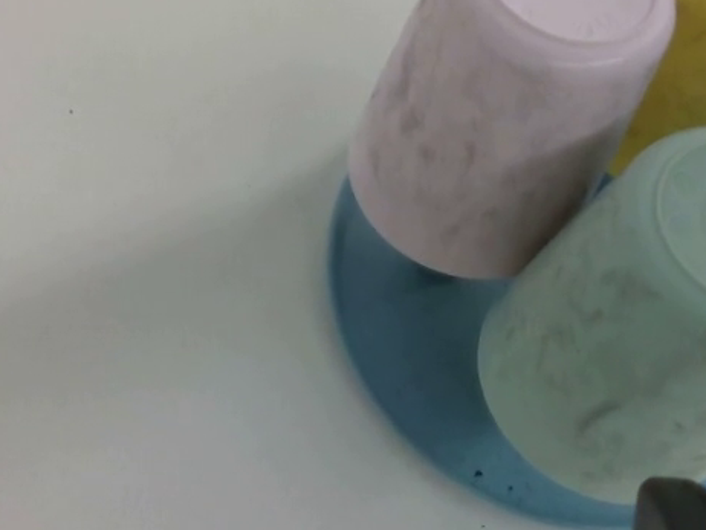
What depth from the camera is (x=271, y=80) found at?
0.406 m

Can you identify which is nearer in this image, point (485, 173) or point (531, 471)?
point (485, 173)

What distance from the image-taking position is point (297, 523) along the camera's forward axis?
31.0cm

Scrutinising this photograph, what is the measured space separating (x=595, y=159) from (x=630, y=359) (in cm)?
6.2

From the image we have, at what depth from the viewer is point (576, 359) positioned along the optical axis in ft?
0.749

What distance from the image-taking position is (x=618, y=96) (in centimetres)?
23.1

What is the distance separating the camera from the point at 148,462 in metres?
0.314

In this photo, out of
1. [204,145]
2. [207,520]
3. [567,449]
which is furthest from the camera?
[204,145]

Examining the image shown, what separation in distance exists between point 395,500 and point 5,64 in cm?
24.1

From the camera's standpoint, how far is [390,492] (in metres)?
0.320

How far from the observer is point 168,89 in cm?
39.7

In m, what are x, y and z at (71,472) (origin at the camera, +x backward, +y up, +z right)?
(-0.309, -0.070, -0.095)

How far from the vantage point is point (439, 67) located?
0.240 meters

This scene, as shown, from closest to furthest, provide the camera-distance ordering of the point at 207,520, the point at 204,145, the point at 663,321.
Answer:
the point at 663,321 → the point at 207,520 → the point at 204,145

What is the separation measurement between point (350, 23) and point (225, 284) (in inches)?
5.82

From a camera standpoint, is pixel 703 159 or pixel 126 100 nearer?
pixel 703 159

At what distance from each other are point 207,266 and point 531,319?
0.500 feet

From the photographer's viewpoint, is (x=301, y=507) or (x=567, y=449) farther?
(x=301, y=507)

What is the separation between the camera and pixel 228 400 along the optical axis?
1.079ft

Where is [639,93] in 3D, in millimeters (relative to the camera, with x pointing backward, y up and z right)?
(-237, 43, 72)

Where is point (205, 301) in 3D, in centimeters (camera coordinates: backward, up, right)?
(-34.8, -1.4, -5.6)

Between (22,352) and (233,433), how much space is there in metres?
0.081

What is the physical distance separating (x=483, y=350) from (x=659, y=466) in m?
0.060
